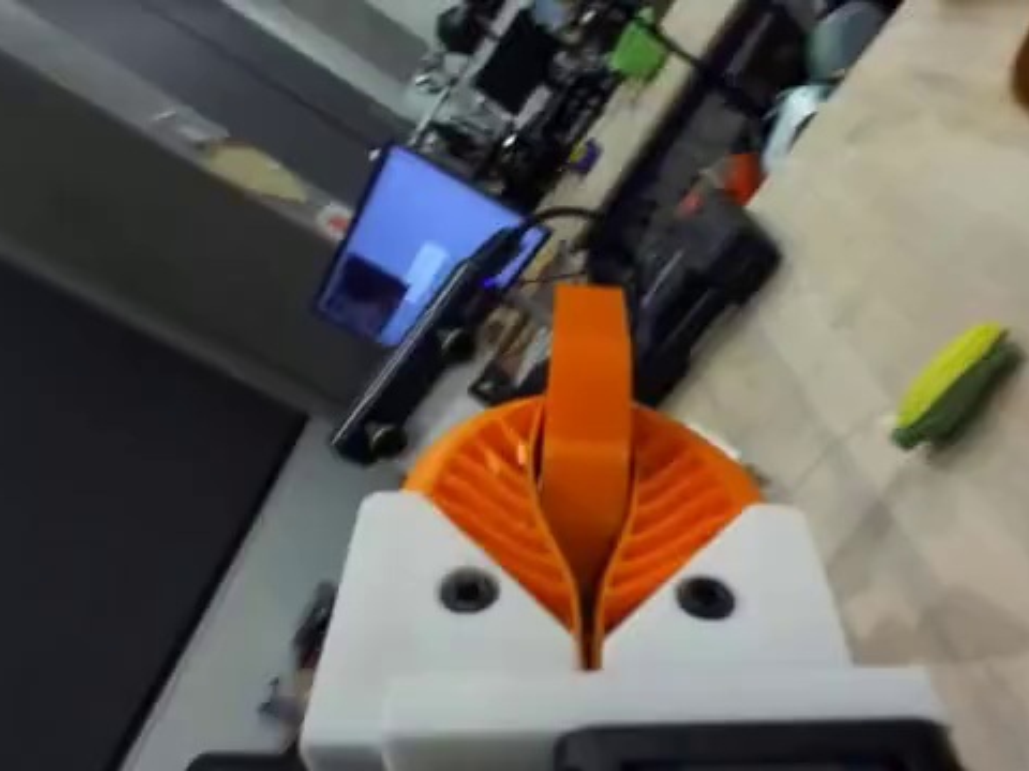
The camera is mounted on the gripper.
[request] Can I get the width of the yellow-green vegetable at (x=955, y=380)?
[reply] About 40 mm
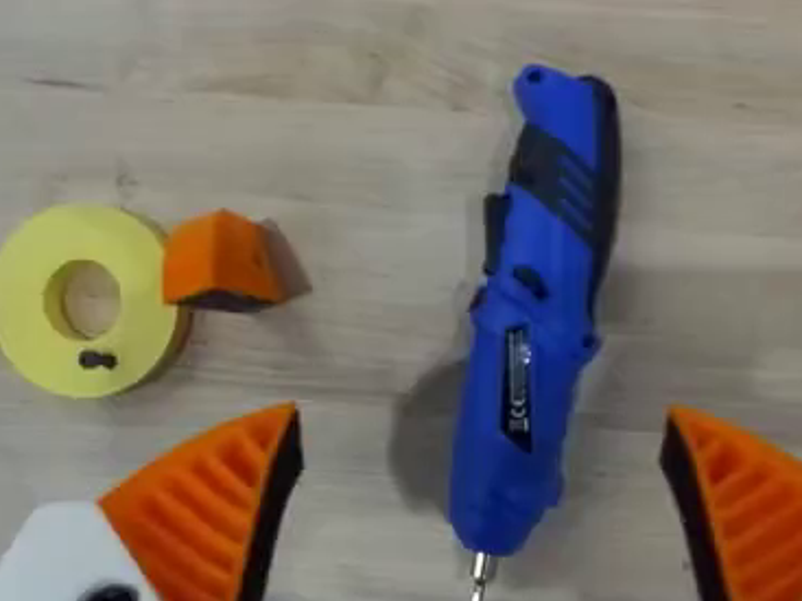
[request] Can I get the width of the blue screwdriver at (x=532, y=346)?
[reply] About 55 mm
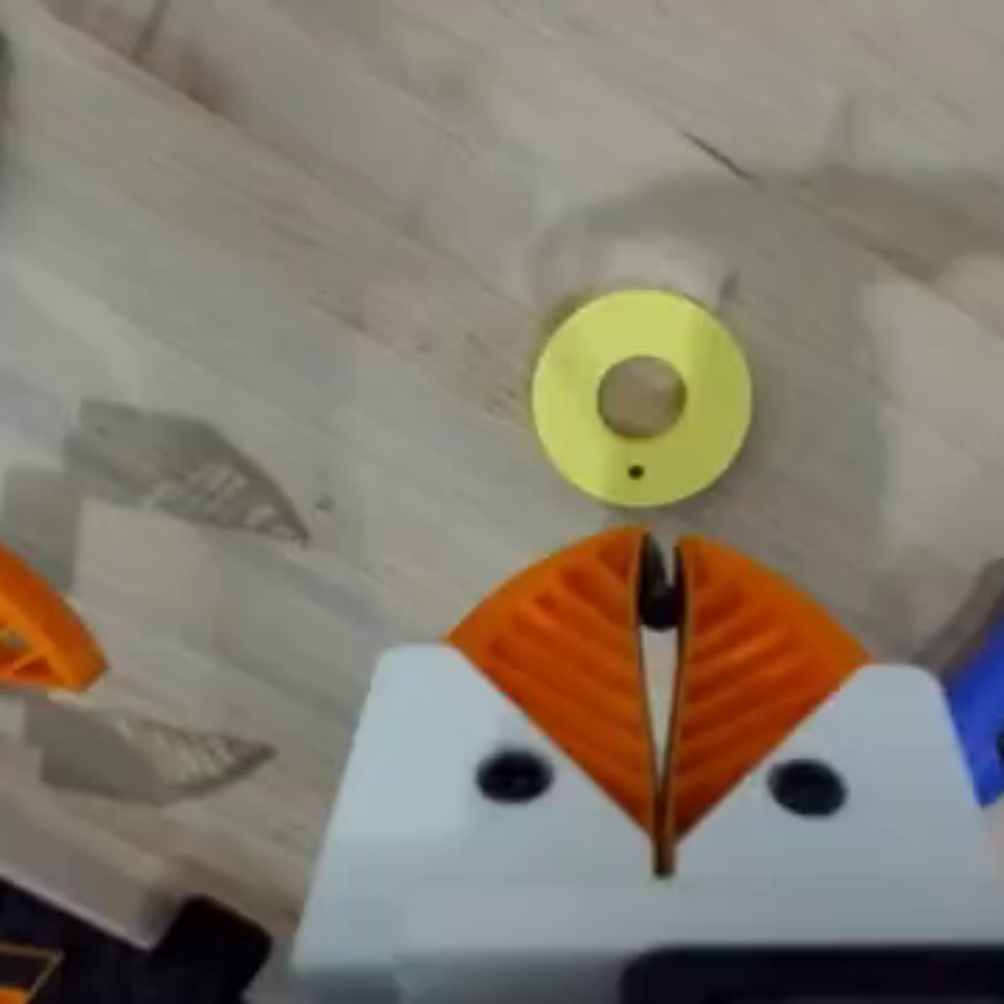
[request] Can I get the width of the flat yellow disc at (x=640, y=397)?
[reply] About 87 mm
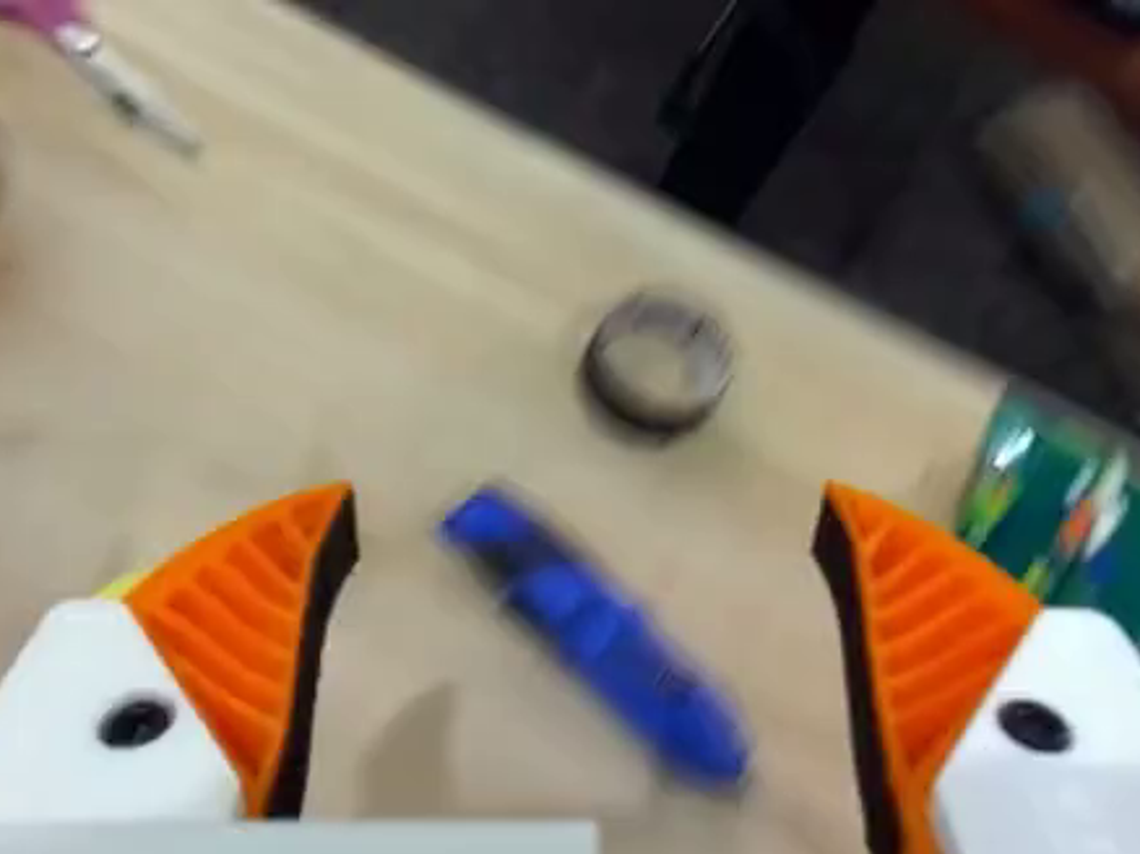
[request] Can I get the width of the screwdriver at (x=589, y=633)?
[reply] About 53 mm
